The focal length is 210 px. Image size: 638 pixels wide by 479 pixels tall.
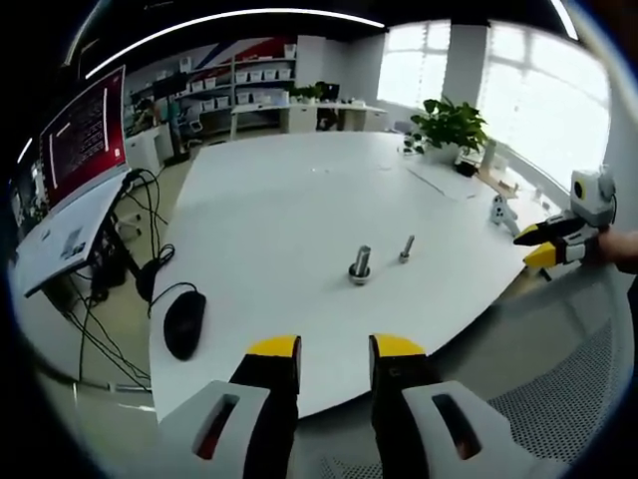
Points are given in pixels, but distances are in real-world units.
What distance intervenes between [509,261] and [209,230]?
29.53 inches

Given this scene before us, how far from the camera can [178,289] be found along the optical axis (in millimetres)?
293

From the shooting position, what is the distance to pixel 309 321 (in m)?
0.287

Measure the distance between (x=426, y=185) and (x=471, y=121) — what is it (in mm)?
531

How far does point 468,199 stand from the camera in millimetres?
650

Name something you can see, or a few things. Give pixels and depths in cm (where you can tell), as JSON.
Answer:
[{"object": "red-lit monitor", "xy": [85, 136]}, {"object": "worktop", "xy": [269, 201], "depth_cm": 51.5}, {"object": "big white table", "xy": [299, 201], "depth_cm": 51.9}, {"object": "potted plant", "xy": [448, 121], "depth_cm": 79.8}]

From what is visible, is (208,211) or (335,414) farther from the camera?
(208,211)

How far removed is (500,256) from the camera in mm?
425

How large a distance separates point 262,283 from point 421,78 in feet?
13.765

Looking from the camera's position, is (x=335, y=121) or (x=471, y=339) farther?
(x=335, y=121)

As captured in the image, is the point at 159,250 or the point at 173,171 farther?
the point at 173,171

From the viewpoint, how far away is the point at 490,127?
197.5 cm

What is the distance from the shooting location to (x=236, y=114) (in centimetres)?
256.7

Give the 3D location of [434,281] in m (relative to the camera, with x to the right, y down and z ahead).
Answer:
(0.188, 0.071, 0.355)

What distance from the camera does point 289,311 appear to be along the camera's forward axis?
29.6cm

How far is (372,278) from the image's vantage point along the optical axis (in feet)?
1.160

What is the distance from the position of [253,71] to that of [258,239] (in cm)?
555.7

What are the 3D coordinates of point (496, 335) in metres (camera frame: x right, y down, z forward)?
(0.290, 0.162, 0.261)
